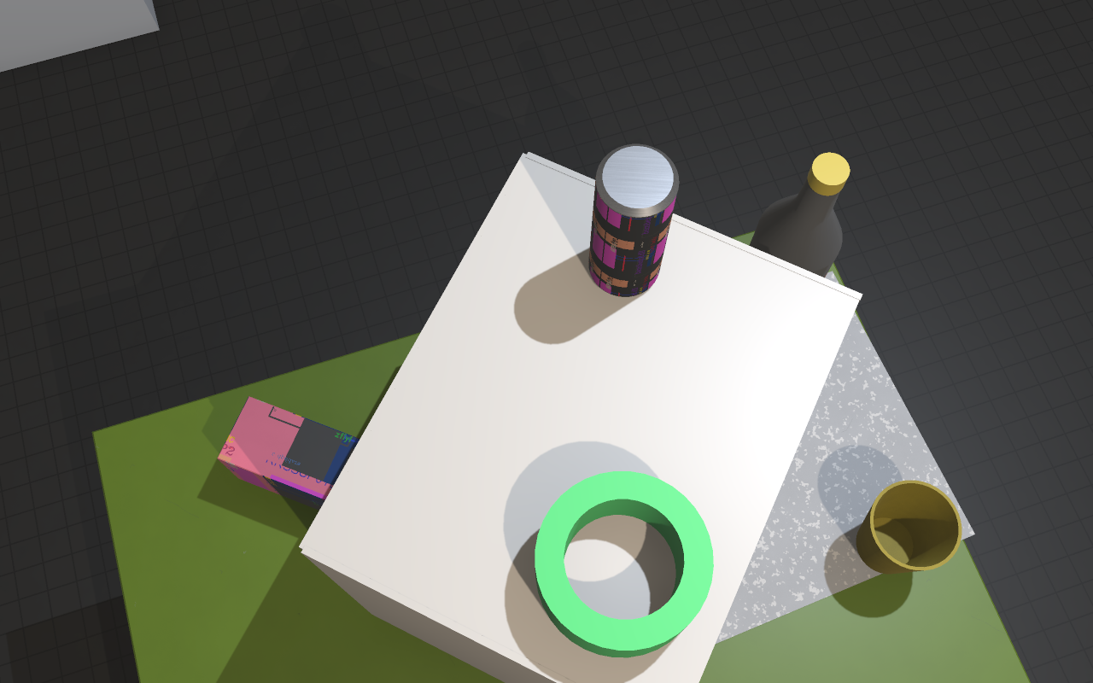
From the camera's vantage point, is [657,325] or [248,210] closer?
[657,325]

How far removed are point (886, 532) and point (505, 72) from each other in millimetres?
1208

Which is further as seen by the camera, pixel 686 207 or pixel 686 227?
pixel 686 207

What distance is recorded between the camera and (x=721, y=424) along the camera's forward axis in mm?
776

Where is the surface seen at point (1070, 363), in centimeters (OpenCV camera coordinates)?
(85.1, 3.5, 178.7)

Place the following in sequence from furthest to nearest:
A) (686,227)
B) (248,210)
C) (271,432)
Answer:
1. (248,210)
2. (271,432)
3. (686,227)

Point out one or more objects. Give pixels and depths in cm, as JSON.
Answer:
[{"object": "can", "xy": [631, 218], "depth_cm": 69.2}, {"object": "cup", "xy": [909, 529], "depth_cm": 106.7}]

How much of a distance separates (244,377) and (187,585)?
75.5 centimetres

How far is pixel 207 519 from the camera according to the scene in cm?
108.0

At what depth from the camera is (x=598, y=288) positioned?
32.05 inches

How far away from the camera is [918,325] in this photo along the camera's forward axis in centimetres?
181.1

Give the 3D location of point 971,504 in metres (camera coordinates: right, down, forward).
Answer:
(0.658, 0.253, 1.703)

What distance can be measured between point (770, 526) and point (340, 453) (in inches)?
16.61

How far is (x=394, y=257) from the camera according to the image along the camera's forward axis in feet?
6.085

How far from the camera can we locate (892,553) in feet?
3.489

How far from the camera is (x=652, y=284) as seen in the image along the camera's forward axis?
2.674ft

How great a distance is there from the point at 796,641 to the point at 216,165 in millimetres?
1335

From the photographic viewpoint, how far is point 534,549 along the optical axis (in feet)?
2.442
